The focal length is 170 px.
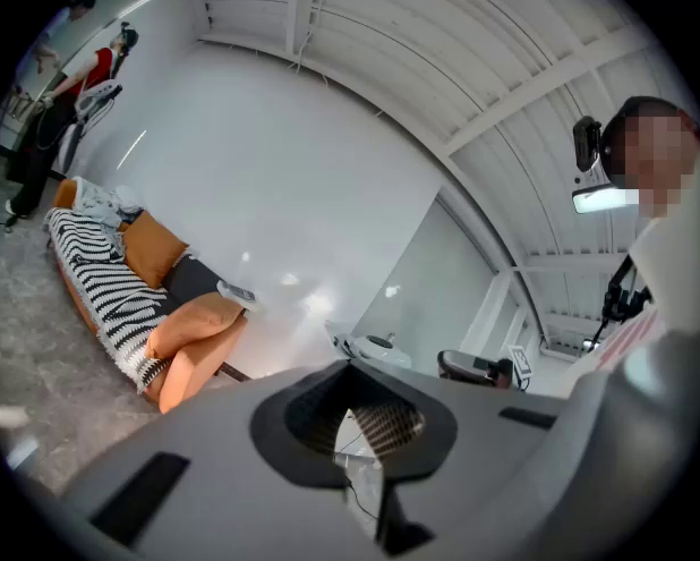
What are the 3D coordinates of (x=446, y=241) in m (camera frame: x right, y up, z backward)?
(0.938, 0.371, -1.511)

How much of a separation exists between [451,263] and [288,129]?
1.819 meters

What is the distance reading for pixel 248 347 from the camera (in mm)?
974

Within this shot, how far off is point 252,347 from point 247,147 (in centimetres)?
136.3

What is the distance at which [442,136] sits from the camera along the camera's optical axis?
1.124m

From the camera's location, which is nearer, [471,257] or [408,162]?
[408,162]

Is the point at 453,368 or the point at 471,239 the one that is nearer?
the point at 453,368

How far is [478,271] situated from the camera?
5.649ft

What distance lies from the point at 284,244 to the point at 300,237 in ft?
0.357

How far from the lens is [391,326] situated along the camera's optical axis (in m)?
1.308

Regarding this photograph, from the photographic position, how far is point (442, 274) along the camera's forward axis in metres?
1.493

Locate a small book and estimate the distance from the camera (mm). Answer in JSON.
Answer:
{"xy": [238, 291], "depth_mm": 828}

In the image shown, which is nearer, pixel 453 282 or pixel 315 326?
pixel 315 326

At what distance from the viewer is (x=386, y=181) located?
1195 mm

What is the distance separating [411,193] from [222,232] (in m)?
1.413

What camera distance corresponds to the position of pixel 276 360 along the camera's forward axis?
102.8 cm

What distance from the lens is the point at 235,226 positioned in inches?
36.19

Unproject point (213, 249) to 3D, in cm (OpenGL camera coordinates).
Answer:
(-85.0, 18.9, -88.7)
